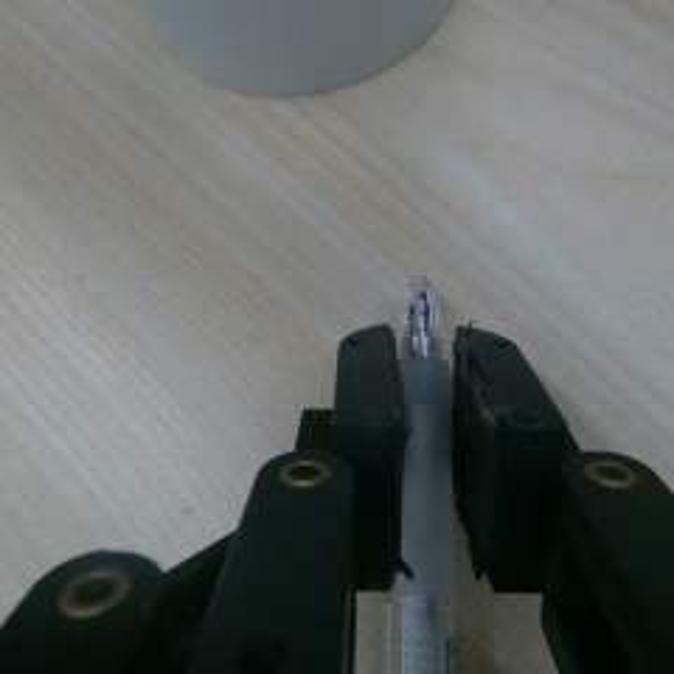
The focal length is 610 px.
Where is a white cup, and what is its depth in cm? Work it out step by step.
Location: (273, 49)
Endpoints: (167, 47), (417, 47)
Span in pixels = 417 - 167 = 250 px
Physical span ~ 5.7 cm
Depth = focal length * physical span / span in pixels = 610 * 5.7 / 250 = 13.9 cm
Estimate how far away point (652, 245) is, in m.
0.12
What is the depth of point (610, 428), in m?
0.11
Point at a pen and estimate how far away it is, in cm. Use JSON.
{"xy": [422, 622], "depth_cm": 7.9}
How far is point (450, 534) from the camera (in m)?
0.08
